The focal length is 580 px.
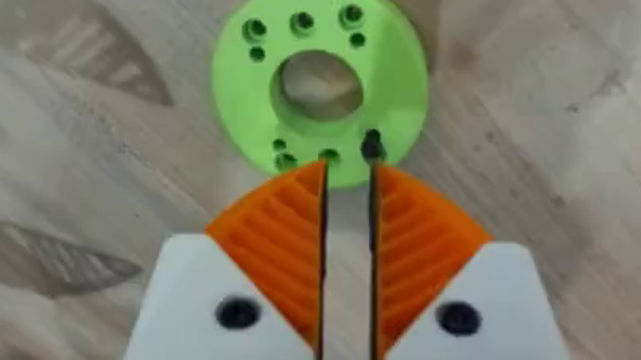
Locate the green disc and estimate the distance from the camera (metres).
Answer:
(239, 110), 0.241 metres

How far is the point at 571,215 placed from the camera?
26.6cm

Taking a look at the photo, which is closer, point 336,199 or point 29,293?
point 336,199

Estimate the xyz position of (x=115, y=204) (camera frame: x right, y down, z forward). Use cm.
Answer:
(-10.3, 1.2, 29.6)

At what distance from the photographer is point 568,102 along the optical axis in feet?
0.787

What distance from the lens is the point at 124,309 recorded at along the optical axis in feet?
1.083

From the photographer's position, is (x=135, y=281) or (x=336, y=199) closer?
(x=336, y=199)

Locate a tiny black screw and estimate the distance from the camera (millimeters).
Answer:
[369, 140], 237 millimeters

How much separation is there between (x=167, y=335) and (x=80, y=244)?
200 mm

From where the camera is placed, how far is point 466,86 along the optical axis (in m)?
0.242

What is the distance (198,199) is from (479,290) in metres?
0.173

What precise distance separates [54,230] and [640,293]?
0.298m

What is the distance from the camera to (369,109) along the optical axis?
23.5 cm

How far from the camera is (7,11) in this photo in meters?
0.253

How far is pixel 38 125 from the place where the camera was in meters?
0.279

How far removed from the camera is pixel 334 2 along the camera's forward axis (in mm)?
215

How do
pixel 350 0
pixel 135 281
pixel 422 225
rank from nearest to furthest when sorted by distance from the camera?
pixel 422 225
pixel 350 0
pixel 135 281

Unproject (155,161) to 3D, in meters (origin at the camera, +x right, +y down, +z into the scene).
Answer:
(-0.079, -0.009, 0.280)

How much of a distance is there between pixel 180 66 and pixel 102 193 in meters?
0.083
